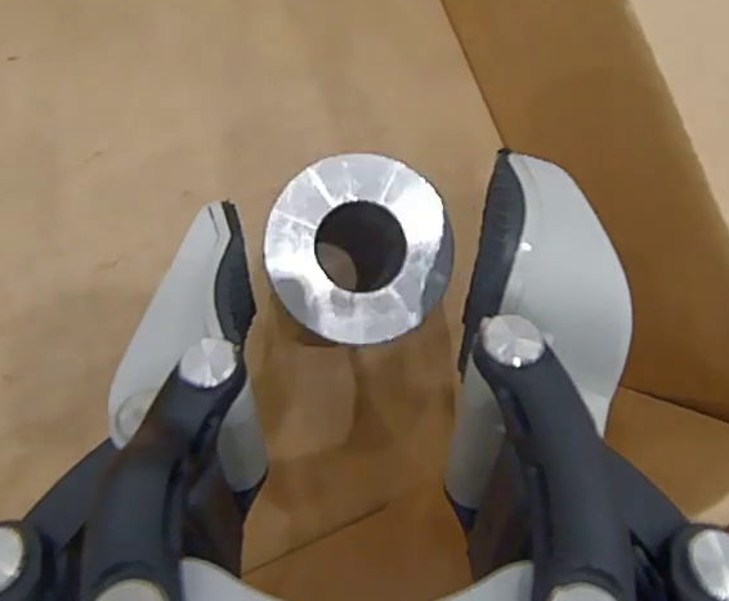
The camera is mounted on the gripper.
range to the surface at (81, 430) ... 16.4 centimeters
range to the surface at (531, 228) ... 10.1 centimeters
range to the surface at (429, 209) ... 11.5 centimeters
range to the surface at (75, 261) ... 16.2 centimeters
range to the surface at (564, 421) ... 8.1 centimeters
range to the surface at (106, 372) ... 16.4 centimeters
